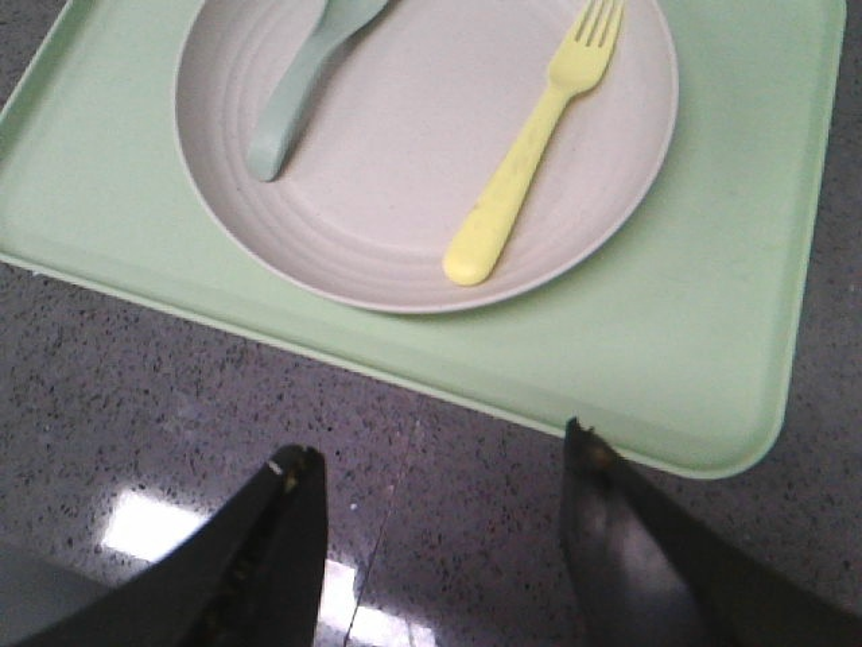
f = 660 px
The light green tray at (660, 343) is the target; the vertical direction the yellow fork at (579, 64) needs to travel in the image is down.
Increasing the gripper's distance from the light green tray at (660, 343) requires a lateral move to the left.
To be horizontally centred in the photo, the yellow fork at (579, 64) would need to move left.
